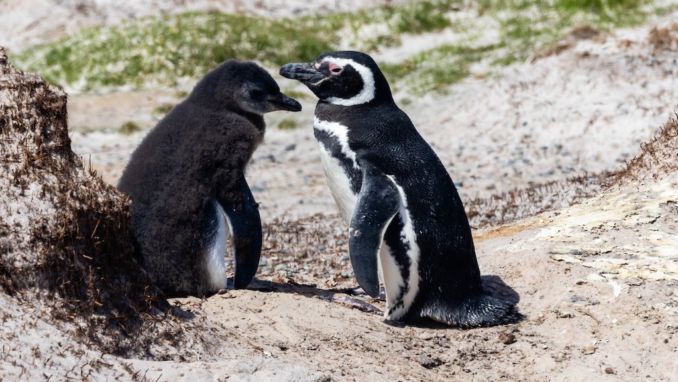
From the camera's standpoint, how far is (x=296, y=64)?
1103 cm

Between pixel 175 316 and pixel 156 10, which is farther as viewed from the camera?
pixel 156 10

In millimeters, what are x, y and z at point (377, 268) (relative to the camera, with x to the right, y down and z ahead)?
(211, 427, 9809)

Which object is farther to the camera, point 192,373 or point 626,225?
point 626,225

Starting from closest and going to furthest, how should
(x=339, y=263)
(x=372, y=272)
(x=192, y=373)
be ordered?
(x=192, y=373) → (x=372, y=272) → (x=339, y=263)

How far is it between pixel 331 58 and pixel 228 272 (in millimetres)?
2256

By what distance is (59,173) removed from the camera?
26.1ft

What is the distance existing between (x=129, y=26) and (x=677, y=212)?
2445 centimetres

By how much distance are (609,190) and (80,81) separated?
1901 centimetres

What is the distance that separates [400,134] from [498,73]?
18244 millimetres

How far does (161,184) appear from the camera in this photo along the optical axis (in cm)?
1010

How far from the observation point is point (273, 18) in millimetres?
38437

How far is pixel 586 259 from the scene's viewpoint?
10.9m

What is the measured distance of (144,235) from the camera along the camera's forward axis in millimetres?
10041

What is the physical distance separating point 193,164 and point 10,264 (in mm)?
3028

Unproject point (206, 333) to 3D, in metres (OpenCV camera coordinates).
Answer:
(-0.62, 0.66, 8.34)

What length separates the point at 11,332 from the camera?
669 centimetres

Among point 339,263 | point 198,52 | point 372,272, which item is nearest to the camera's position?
point 372,272

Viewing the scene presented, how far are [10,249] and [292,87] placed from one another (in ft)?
72.1

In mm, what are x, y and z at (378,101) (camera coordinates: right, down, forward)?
(233, -536, 10679)

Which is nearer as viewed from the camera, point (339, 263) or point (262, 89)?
point (262, 89)

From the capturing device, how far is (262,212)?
18606 millimetres

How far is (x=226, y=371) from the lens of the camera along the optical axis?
727 cm
